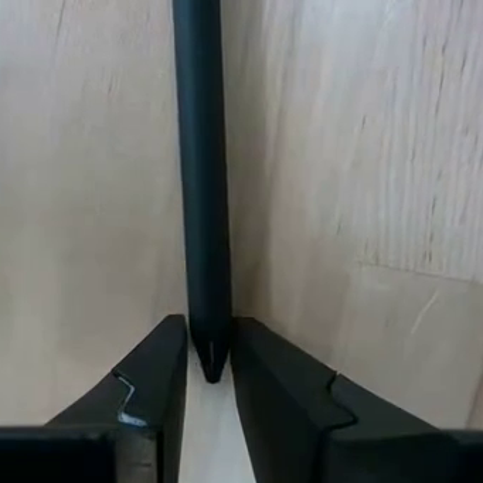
(1) How far away from the fingertips is the dark pen located at <203, 169>?
Solution: 4 cm
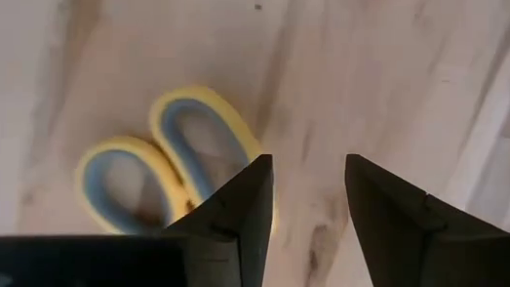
(2) How far away from the fingertips is the scissors located at <176, 165>?
Solution: 5 cm
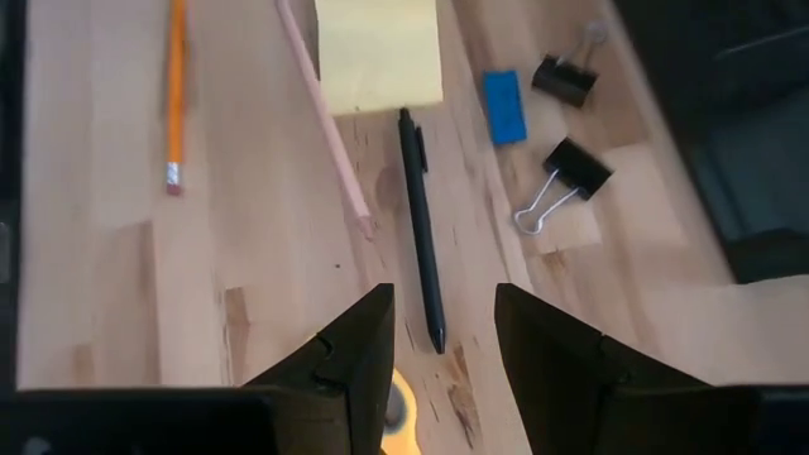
(3) How far away from the fingertips is the tiny blue block located at <504, 106>?
Solution: 17 cm
